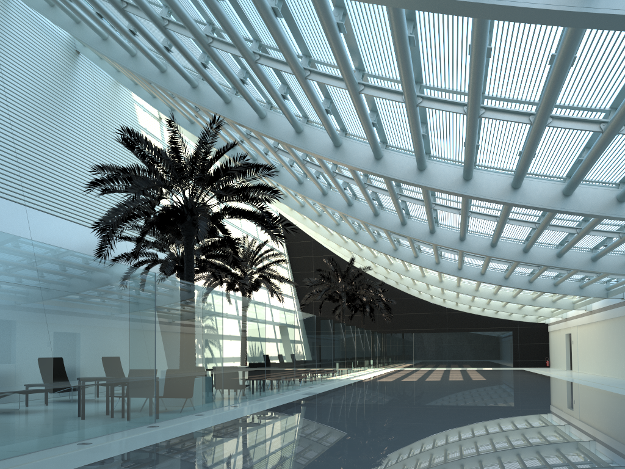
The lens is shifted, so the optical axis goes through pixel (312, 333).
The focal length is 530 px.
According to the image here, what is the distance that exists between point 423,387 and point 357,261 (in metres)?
18.5

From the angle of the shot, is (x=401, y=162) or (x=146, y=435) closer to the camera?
(x=146, y=435)

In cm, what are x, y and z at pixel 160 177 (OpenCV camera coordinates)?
(-344, -353, 1203)

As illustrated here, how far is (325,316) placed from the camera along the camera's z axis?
4334 centimetres

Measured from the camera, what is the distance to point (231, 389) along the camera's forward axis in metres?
12.5

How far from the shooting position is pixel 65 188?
17.9 m

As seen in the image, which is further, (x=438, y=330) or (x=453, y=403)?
(x=438, y=330)

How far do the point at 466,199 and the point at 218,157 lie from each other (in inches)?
243

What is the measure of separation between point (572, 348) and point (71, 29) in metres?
29.1

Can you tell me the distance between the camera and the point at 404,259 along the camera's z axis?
23169 millimetres

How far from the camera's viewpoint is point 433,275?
28801 millimetres

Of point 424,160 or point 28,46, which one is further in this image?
point 28,46

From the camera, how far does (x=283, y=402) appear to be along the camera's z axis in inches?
534

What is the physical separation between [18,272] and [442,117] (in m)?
7.04

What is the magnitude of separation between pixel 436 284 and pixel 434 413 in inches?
746

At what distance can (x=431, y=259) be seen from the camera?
75.1ft

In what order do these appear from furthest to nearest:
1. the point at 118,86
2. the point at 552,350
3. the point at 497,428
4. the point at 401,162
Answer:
the point at 552,350 → the point at 118,86 → the point at 401,162 → the point at 497,428

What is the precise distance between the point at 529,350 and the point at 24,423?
125 feet

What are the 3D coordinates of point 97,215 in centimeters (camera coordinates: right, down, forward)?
(-781, -427, 1933)

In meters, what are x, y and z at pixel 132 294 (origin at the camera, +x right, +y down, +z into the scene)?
(-2.94, -0.65, 8.71)

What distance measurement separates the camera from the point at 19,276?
6.44 meters

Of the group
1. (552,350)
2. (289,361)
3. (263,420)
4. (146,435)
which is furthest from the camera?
(552,350)

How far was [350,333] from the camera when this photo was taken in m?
27.3
